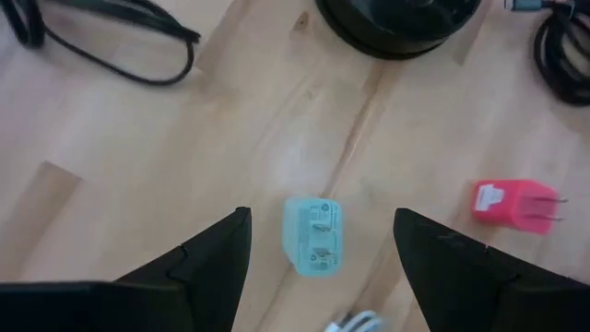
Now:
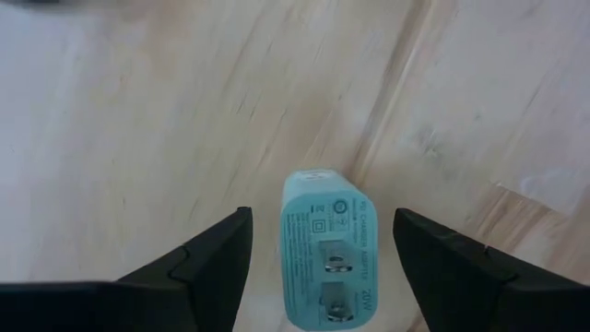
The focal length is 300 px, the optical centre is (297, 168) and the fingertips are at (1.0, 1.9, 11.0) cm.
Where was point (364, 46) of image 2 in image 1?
[334, 129]
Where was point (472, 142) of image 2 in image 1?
[392, 188]
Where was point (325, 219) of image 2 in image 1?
[317, 213]
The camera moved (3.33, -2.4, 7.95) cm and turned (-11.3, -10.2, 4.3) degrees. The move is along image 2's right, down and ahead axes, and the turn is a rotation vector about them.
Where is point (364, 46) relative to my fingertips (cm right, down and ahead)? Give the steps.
Same point in image 1: (334, 129)
Lens distortion: small
Without the rotation = (334, 129) rotated by (11.3, 10.2, -4.3) degrees = (388, 58)
Parallax in x = 388 − 364 = 24 px
Pixels from centre = 388 − 297 = 91 px
Depth = (focal length × move right − pixels from centre × move ahead) ÷ parallax = (300 × 3.33 − 91 × 7.95) ÷ 24 = (999 − 723.45) ÷ 24 = 275.55 ÷ 24 = 11.5 cm
Right of the camera = (x − centre x) × depth ÷ focal length = (364 − 297) × 11.5 ÷ 300 = 2.6 cm
Down from the camera = (y − centre y) × depth ÷ focal length = (46 − 168) × 11.5 ÷ 300 = -4.7 cm
From the fingertips = (right, down, depth) − fingertips = (2.6, -4.7, 11.5) − (1.0, 1.9, 11.0) = (1.6, -6.6, 0.5) cm
Would closing now pinch that exact spot? no
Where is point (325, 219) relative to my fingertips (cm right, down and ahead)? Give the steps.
Same point in image 1: (317, 213)
Lens distortion: small
Without the rotation = (317, 213) rotated by (11.3, 10.2, -4.3) degrees = (373, 150)
Parallax in y = 150 − 219 = -69 px
Pixels from centre = 150 − 168 = -18 px
Depth = (focal length × move down − pixels from centre × move ahead) ÷ parallax = (300 × (-2.4) − (-18) × 7.95) ÷ (-69) = (-720 − (-143.1)) ÷ (-69) = -576.9 ÷ (-69) = 8.4 cm
Right of the camera = (x − centre x) × depth ÷ focal length = (325 − 297) × 8.4 ÷ 300 = 0.8 cm
Down from the camera = (y − centre y) × depth ÷ focal length = (219 − 168) × 8.4 ÷ 300 = 1.4 cm
From the fingertips = (right, down, depth) − fingertips = (0.8, 1.4, 8.4) − (1.0, 1.9, 11.0) = (-0.2, -0.5, -2.6) cm
Would closing now pinch that exact spot? maybe
